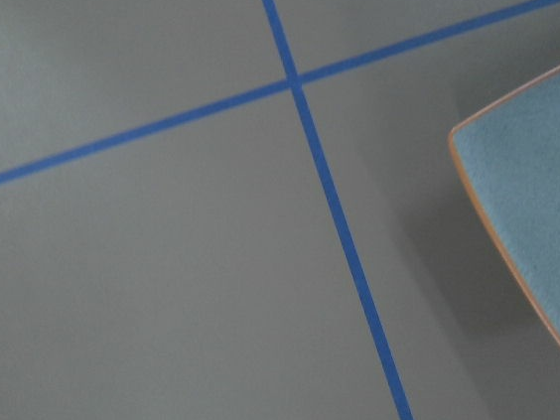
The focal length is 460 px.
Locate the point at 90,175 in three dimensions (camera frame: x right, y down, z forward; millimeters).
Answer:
(-166, -30, 404)

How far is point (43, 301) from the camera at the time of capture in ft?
1.282

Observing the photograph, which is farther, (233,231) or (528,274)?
(233,231)

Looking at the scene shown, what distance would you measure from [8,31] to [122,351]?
31.2 cm

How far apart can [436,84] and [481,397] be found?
0.260 metres

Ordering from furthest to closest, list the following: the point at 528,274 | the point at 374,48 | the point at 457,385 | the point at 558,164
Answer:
the point at 374,48
the point at 457,385
the point at 558,164
the point at 528,274

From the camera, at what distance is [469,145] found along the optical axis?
328mm

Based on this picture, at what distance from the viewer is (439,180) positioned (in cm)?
38.8

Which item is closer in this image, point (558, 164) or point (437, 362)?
point (558, 164)

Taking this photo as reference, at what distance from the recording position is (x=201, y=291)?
0.385m

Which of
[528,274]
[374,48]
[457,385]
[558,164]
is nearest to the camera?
[528,274]

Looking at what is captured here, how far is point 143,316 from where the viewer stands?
38.5 centimetres

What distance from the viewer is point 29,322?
0.389 meters

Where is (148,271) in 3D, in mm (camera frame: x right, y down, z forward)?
(-112, 52, 390)

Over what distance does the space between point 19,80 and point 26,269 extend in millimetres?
172

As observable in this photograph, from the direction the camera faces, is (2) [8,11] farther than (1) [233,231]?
Yes

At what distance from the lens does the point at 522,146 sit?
1.102ft

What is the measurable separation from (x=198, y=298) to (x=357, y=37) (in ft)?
0.872

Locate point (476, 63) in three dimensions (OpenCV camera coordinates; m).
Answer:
(0.170, -0.127, 0.401)

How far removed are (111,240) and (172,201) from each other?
0.203 ft

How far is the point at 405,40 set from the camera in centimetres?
40.6

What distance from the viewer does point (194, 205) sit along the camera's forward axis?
396mm

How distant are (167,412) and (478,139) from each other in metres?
0.320
